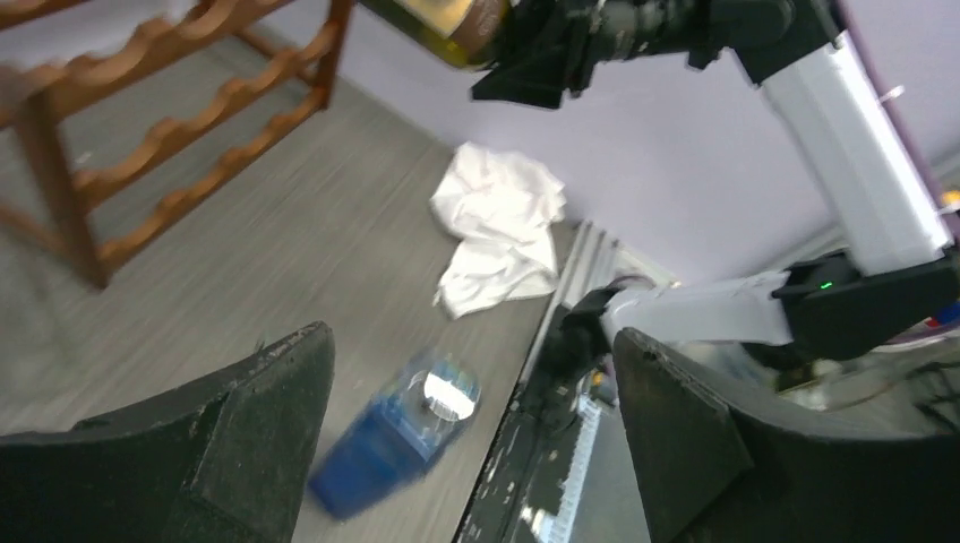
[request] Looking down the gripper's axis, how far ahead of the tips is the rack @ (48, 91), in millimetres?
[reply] Approximately 222mm.
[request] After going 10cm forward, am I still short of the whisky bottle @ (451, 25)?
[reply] Yes.
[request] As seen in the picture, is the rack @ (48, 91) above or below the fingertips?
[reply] Above.
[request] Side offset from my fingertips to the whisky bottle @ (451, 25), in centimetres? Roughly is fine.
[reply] 2cm to the left.
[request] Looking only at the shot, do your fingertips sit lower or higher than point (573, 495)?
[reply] Higher.
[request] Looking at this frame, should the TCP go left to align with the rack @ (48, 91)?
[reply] Yes.
